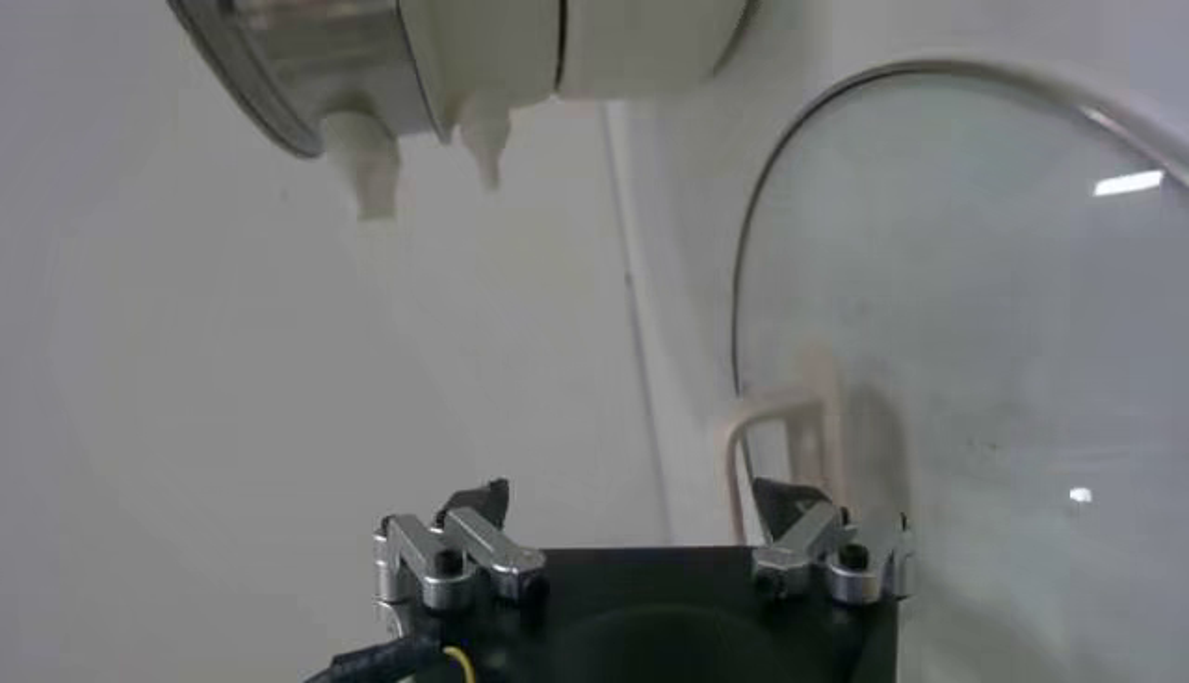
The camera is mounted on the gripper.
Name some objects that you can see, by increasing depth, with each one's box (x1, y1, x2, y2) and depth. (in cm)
glass pot lid: [734, 67, 1189, 683]; 17.2 cm
white plastic hook: [321, 111, 401, 221]; 26.6 cm
white plastic hook: [459, 93, 511, 191]; 26.8 cm

